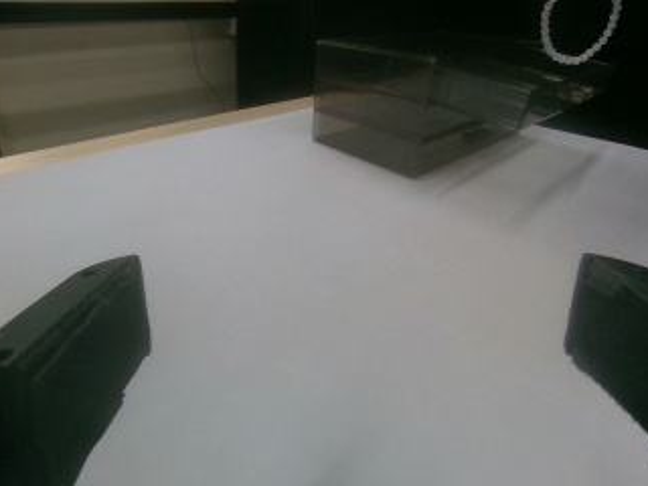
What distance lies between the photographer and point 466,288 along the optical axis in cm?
27.3

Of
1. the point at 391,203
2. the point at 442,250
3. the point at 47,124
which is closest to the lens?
the point at 442,250

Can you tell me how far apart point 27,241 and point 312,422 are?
0.737 ft

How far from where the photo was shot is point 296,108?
592 millimetres

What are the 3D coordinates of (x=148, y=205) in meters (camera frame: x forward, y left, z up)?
(0.332, 0.134, 0.029)

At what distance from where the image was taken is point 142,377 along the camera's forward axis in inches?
7.78

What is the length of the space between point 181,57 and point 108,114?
32.8cm

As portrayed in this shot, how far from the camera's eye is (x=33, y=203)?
0.32 metres

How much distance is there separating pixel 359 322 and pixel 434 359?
4.3 centimetres

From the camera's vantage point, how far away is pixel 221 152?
1.411ft

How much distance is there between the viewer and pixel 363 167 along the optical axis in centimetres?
42.6

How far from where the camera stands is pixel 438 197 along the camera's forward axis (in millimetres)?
380

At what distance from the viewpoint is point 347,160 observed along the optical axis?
43.6 centimetres

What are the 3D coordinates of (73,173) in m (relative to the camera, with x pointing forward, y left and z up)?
(0.369, 0.214, 0.060)

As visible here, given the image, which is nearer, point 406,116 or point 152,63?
point 406,116

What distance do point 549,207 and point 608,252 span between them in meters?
0.07

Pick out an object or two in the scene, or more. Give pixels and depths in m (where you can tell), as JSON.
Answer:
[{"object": "bracelet", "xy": [580, 27]}, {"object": "box", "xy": [410, 110], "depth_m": 0.385}]

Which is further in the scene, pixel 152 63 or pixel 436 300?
pixel 152 63
